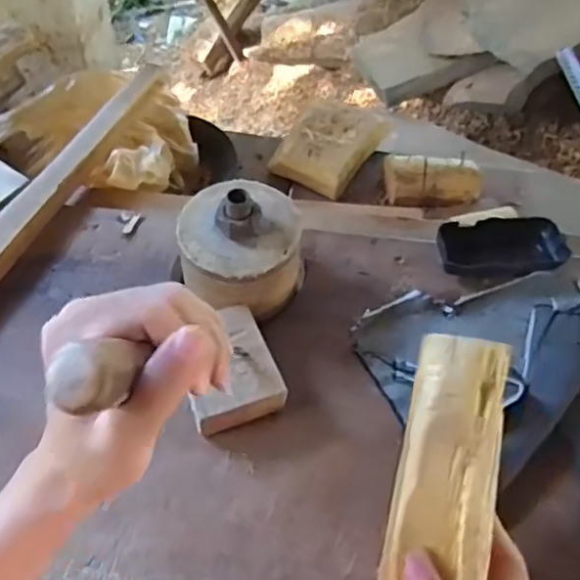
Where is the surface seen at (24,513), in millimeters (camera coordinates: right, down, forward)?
(-129, 108, 293)

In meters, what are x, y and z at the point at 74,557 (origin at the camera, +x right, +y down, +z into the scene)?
(-0.148, 0.183, 0.418)

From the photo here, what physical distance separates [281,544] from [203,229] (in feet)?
0.782

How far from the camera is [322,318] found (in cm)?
53.1

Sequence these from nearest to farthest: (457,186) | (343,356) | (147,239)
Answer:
(343,356) → (147,239) → (457,186)

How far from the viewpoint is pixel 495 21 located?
1.588 meters

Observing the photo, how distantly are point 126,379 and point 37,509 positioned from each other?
10.1 cm

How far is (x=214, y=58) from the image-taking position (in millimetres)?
2306

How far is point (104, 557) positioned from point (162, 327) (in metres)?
0.234

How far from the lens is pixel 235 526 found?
0.436m

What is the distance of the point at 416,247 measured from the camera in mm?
575

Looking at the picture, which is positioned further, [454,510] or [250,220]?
[250,220]

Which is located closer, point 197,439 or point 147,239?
point 197,439

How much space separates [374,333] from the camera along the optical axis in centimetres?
51.9

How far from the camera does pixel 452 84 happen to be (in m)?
1.619

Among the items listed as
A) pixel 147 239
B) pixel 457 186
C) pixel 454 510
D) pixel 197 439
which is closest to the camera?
pixel 454 510

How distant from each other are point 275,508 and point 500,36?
1.484m

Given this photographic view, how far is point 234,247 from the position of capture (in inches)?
18.78

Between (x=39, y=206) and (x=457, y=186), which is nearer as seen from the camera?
(x=39, y=206)

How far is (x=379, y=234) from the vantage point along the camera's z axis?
0.588 m

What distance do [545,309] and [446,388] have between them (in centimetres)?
20.4

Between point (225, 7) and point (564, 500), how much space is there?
2.236 meters

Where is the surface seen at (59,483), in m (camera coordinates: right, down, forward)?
(-0.111, 0.093, 0.291)
